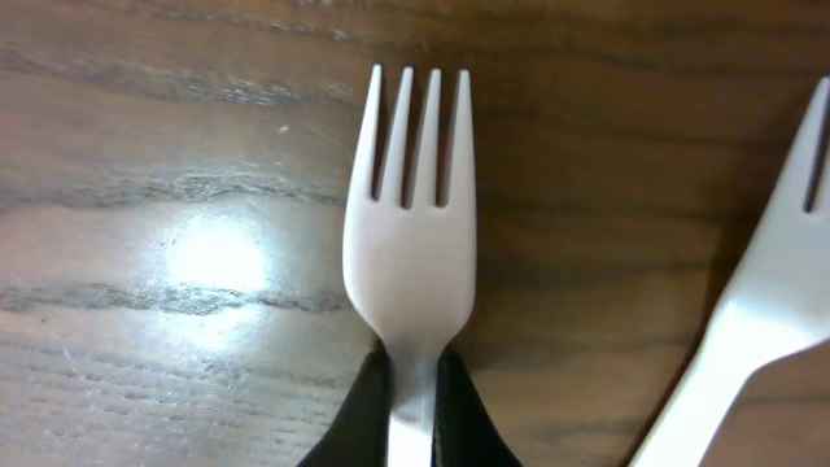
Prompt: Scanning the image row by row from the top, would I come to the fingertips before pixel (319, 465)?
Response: yes

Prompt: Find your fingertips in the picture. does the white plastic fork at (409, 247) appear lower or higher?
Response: higher

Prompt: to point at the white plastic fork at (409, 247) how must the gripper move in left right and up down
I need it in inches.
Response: 0.0 inches left and 1.3 inches up

